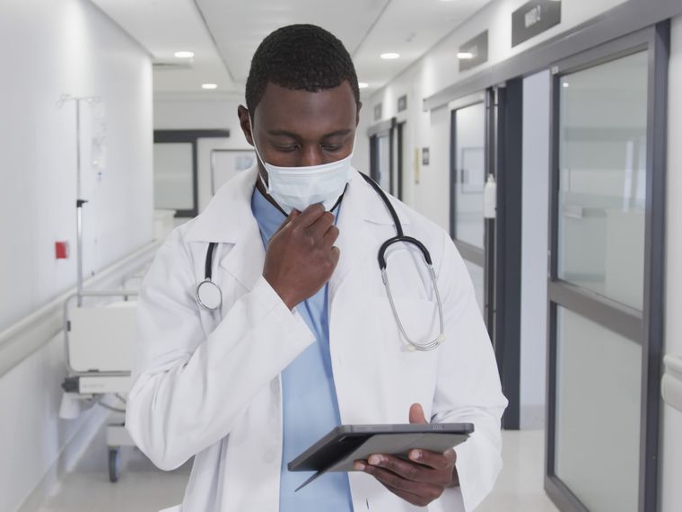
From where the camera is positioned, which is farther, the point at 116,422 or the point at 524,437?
the point at 524,437

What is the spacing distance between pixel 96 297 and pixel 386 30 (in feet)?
11.0

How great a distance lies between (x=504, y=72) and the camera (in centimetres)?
518

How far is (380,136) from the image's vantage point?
41.9ft

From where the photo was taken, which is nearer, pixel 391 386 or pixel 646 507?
pixel 391 386

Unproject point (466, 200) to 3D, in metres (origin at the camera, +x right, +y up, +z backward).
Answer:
(0.97, 0.43, -6.83)

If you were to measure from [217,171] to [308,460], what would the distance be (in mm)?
12932

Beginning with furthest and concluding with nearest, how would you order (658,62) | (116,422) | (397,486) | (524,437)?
(524,437) > (116,422) > (658,62) > (397,486)

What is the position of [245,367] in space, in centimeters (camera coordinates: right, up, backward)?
(-13, -15, -120)

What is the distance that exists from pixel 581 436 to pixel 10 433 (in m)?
2.54

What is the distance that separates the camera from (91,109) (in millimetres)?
4881

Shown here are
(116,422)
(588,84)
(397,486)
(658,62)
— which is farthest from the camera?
(116,422)

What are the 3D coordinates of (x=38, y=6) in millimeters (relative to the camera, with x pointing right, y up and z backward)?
(-1496, 1232, -4246)

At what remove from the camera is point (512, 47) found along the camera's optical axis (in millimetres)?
5119

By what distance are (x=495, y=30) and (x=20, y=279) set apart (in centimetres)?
333

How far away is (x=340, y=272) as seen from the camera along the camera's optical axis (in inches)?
53.7

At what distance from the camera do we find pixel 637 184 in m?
3.35

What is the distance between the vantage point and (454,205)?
7.12 metres

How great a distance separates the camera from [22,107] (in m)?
3.97

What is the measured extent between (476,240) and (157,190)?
8.46 meters

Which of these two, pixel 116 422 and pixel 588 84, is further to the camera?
pixel 116 422

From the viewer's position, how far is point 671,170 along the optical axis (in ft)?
9.89

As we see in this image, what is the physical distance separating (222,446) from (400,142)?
29.5 ft
